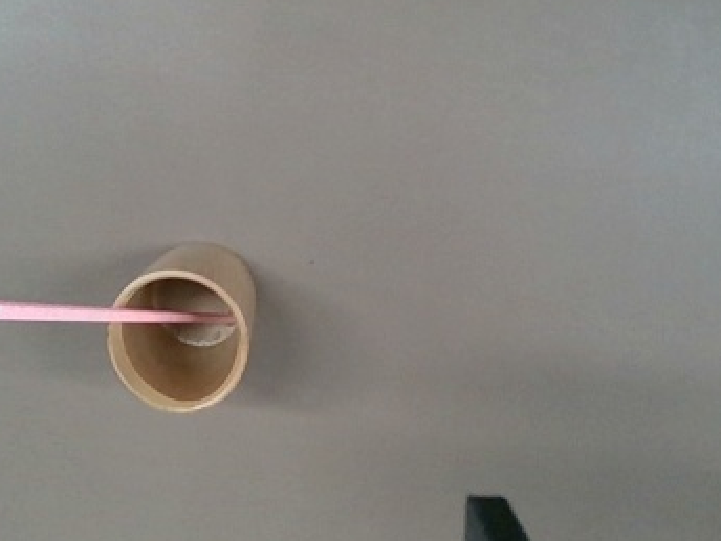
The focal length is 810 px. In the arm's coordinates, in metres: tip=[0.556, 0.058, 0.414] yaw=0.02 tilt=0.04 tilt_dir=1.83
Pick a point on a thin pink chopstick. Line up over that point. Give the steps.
Thin pink chopstick: pixel (1, 309)
Spot straight below the gripper: (273, 260)
Error right in the image ≈ -0.121 m
Error up in the image ≈ 0.003 m
Image right, in the arm's axes = (cos(yaw), sin(yaw)) = (cos(0.02), sin(0.02)) = (1.000, 0.020)
Image up, in the arm's axes = (-sin(yaw), cos(yaw)) = (-0.020, 1.000)
Move = error right * image right + error up * image up = -0.121 * (1.000, 0.020) + 0.003 * (-0.020, 1.000) = (-0.121, 0.001) m
New position = tip + move = (0.556, 0.058) + (-0.121, 0.001) = (0.435, 0.059) m
Distance to move = sqrt((-0.121)^2 + 0.001^2) = 0.121 m
Already lined up (within 0.02 m)? 0.121 >= 0.02, so no
